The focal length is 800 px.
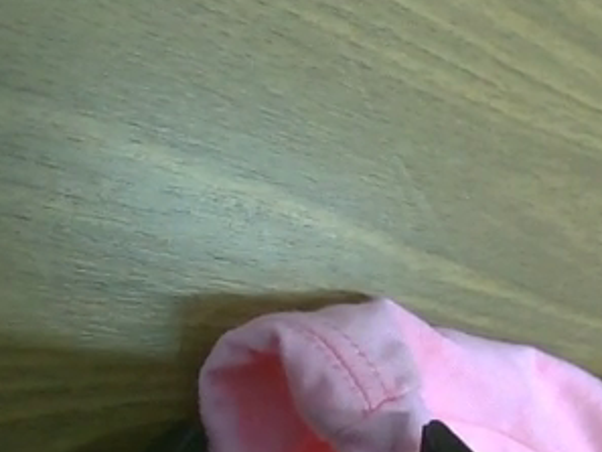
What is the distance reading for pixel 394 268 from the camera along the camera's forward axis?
177 mm

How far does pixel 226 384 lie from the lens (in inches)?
5.86

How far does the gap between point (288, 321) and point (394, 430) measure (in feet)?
0.116

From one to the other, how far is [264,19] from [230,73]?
0.012 m

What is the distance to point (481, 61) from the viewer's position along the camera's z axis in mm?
185

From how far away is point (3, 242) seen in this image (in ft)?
0.427

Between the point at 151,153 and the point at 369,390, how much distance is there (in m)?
0.063

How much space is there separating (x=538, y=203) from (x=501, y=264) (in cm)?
1.9

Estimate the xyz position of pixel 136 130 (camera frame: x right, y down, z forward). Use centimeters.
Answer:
(-2.8, -1.6, 14.1)

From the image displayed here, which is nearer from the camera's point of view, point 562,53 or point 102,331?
point 102,331

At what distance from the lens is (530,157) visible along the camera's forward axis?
0.650ft

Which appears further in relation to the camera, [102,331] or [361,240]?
[361,240]

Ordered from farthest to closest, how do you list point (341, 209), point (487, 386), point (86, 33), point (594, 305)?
point (594, 305), point (487, 386), point (341, 209), point (86, 33)

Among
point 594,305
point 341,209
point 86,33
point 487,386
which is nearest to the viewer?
point 86,33

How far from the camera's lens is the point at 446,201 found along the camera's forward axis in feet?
0.604

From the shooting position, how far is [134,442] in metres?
0.147

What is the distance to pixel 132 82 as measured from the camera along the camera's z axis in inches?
5.49

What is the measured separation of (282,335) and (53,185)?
4.8 cm

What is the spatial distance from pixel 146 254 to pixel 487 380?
0.094 meters

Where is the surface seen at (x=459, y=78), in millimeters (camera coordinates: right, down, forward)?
(35, -32, 181)

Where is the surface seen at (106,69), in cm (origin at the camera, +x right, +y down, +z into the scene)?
(-3.2, -2.5, 13.7)

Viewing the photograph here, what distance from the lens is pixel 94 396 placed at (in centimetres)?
14.1
